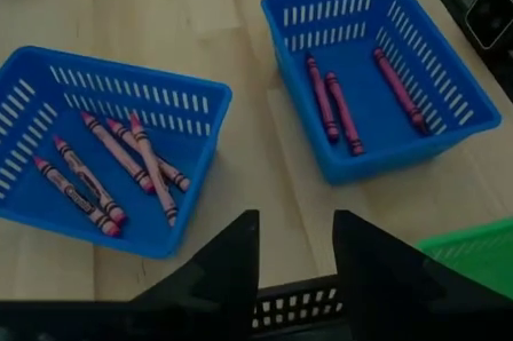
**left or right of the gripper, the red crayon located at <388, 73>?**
Right, as far as I can tell.

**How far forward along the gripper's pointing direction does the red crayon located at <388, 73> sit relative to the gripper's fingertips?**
8.4 in more.

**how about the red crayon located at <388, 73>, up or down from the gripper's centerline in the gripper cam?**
Camera frame says up.

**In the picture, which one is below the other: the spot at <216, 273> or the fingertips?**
In the picture, the spot at <216, 273> is below the fingertips.

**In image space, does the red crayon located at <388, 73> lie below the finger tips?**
No.

